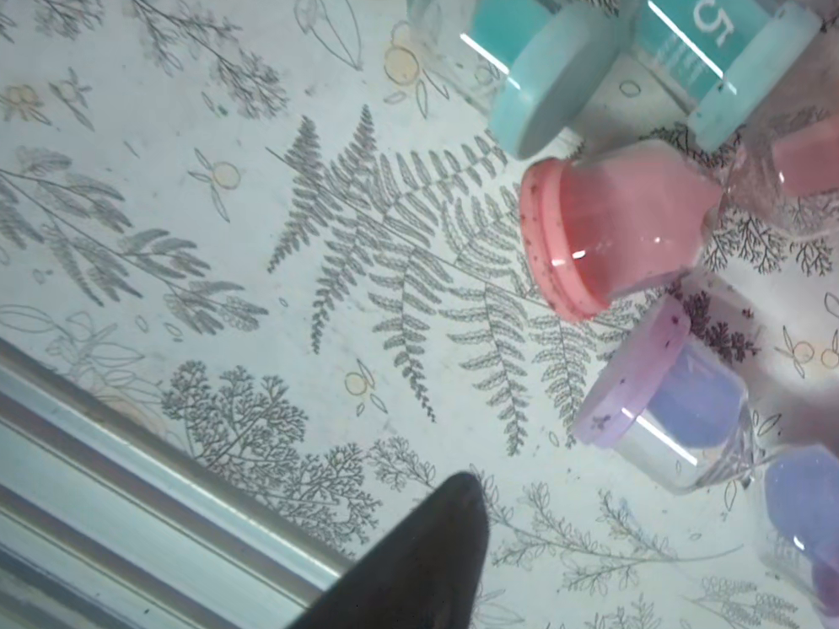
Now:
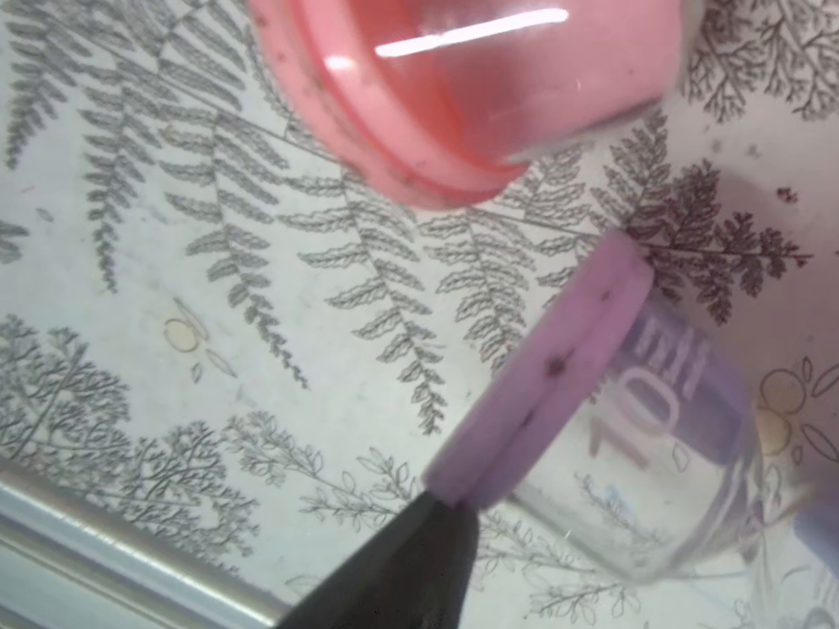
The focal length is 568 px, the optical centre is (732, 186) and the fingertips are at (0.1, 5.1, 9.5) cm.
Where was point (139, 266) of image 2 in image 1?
[338, 337]
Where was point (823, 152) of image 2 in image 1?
[768, 290]
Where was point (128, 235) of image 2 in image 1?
[336, 317]
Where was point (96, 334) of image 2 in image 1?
[296, 380]
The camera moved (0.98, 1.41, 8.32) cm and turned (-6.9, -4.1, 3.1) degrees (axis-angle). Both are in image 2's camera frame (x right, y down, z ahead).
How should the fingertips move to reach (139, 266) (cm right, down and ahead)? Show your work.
In image 1: (338, 337)
Lens distortion: small
With the camera's turn undone = (338, 337) rotated by (6.9, 4.1, -3.1) degrees = (411, 279)
Parallax in x = 411 − 139 = 272 px
Pixels from centre = 411 − 732 = -321 px
Depth = (focal length × move right − pixels from centre × move ahead) / parallax = (568 × 0.98 − (-321) × 8.32) / 272 = (556.64 − (-2670.72)) / 272 = 3227.36 / 272 = 11.9 cm
Right of the camera = (x − centre x) × depth / focal length = (139 − 732) × 11.9 / 568 = -12.4 cm
Down from the camera = (y − centre y) × depth / focal length = (266 − 186) × 11.9 / 568 = 1.7 cm
From the fingertips = (right, down, depth) − fingertips = (-12.4, 1.7, 11.9) − (0.1, 5.1, 9.5) = (-12.5, -3.4, 2.4) cm
Between the fingers? no
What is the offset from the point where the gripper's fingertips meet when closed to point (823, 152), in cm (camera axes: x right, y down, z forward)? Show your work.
In image 1: (768, 290)
Lens distortion: small, but non-square pixels can throw off triangulation
Depth ≈ 10.3 cm
Right of the camera = (x − centre x) × depth / focal length = (823 − 732) × 10.3 / 568 = 1.7 cm
Down from the camera = (y − centre y) × depth / focal length = (152 − 186) × 10.3 / 568 = -0.6 cm
From the fingertips = (right, down, depth) − fingertips = (1.7, -0.6, 10.3) − (0.1, 5.1, 9.5) = (1.6, -5.7, 0.8) cm
Between the fingers? no
